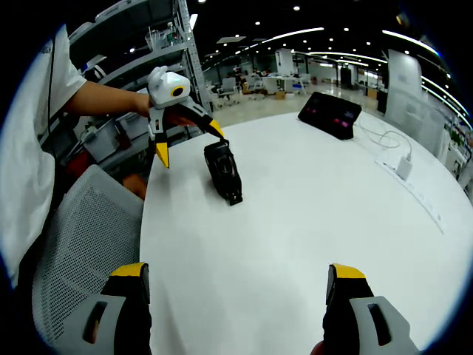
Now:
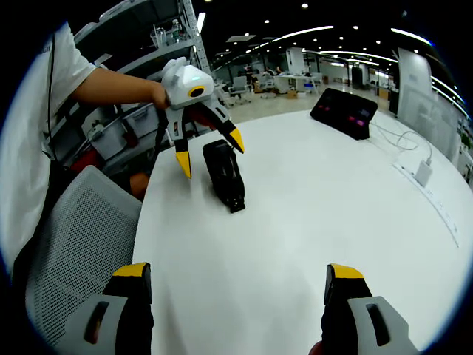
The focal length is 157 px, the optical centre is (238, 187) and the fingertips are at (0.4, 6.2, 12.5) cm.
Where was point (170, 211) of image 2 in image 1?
[172, 207]
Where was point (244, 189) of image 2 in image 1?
[241, 184]
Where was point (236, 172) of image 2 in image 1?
[235, 170]
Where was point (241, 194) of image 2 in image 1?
[239, 189]
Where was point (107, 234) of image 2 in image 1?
[112, 230]
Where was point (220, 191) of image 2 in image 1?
[220, 187]
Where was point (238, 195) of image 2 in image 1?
[236, 190]
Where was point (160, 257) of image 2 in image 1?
[160, 256]
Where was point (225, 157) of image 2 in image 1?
[225, 156]
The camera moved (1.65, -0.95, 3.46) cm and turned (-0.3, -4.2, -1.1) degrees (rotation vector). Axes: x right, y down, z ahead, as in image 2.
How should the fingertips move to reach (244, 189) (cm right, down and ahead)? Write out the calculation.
Match in image 1: (241, 184)
Lens distortion: small
Corrected for the turn = (241, 184) rotated by (0.3, 4.2, 1.1) degrees = (253, 183)
Disparity in x = 253 − 244 = 9 px, too small to triangulate
Estimated depth ≈ 25.1 cm
Right of the camera = (x − centre x) × depth / focal length = (244 − 238) × 25.1 / 157 = 1.0 cm
Down from the camera = (y − centre y) × depth / focal length = (189 − 187) × 25.1 / 157 = 0.3 cm
Offset = (right, down, depth) − fingertips = (1.0, 0.3, 25.1) − (0.4, 6.2, 12.5) = (0.6, -5.9, 12.6) cm
If I closed now, would that point be between the fingertips? no
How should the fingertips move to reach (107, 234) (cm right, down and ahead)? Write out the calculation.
Match in image 1: (112, 230)
Lens distortion: too large to triangulate
Estimated depth ≈ 20.6 cm
Right of the camera ≈ -24.5 cm
Down from the camera ≈ 8.7 cm
Offset = (right, down, depth) − fingertips = (-24.5, 8.7, 20.6) − (0.4, 6.2, 12.5) = (-24.9, 2.5, 8.1) cm
If I closed now, would that point be between the fingertips? no
